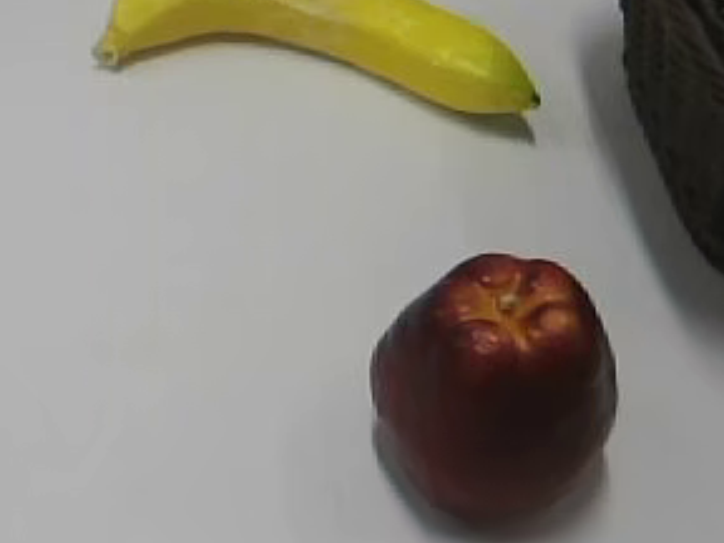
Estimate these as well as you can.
**Question:** Please tell me the depth of the point at (536, 134) as seen from the camera.
**Answer:** 507 millimetres

**Question:** Please tell me the depth of the point at (3, 240) as seen from the camera.
**Answer:** 453 millimetres

**Question:** Please tell me the depth of the point at (609, 11) as seen from the camera.
**Answer:** 568 millimetres

**Question:** Please tell me the depth of the point at (194, 426) as seen from the camera.
**Answer:** 398 millimetres

**Question:** Please tell me the depth of the point at (295, 149) as seen from the camera.
**Answer:** 494 millimetres

**Question:** Please tell me the depth of the point at (360, 116) as seen from the camera.
**Answer:** 508 millimetres

**Question:** distance the point at (609, 11) and the point at (360, 116)
**Answer:** 134 millimetres

